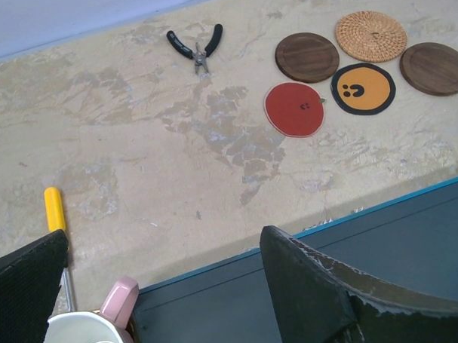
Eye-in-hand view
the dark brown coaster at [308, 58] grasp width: 0.090 meters.
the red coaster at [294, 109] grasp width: 0.078 meters.
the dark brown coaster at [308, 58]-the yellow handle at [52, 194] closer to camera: The yellow handle.
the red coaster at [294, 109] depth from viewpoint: 0.435 meters.
